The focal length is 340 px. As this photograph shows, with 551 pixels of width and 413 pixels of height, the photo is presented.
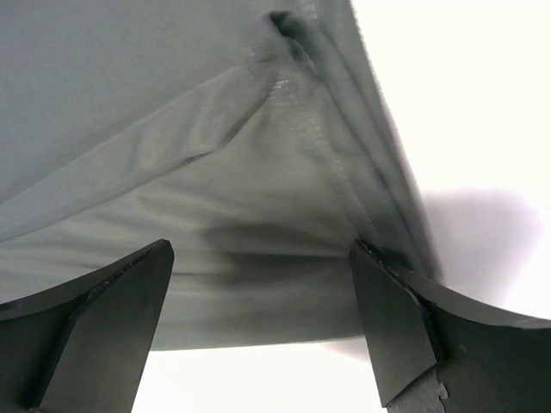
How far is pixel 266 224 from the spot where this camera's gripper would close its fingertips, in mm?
24

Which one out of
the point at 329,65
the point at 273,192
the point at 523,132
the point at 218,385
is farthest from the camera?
the point at 218,385

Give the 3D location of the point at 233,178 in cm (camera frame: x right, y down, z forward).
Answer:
(-2.1, -1.7, 16.8)

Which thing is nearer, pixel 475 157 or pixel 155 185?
pixel 475 157

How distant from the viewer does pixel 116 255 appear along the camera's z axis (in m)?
0.214

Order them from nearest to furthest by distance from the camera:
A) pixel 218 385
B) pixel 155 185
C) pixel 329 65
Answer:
pixel 329 65 < pixel 155 185 < pixel 218 385

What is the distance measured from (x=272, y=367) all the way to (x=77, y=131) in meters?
0.178

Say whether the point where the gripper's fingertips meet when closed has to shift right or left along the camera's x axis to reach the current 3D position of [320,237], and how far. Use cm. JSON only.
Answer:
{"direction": "right", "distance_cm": 2.8}

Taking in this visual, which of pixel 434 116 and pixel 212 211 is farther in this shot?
pixel 212 211

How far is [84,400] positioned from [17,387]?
0.94 inches

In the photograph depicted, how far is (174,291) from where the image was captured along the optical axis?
20.7 centimetres

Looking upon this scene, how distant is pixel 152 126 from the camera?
17.5 cm

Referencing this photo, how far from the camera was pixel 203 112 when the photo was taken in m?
0.160

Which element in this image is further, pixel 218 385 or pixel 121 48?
pixel 218 385

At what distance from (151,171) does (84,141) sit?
50mm

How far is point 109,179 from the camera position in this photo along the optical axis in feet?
0.639

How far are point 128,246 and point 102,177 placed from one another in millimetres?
44

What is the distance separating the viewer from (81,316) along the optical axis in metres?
0.080

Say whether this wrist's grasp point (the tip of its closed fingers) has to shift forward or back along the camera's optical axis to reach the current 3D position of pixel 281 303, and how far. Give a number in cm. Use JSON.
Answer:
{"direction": "forward", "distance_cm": 3.3}

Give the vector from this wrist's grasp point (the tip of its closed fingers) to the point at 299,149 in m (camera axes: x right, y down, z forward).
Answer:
(0.017, -0.045, 0.004)

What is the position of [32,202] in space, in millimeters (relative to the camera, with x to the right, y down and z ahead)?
(-164, -6, 225)

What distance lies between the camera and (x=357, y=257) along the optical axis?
14.2cm

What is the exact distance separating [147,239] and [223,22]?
4.96 inches

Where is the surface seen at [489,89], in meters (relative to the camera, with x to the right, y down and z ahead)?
(0.072, -0.042, 0.113)

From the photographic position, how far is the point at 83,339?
82mm

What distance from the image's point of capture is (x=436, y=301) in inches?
3.26

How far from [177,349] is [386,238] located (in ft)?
0.504
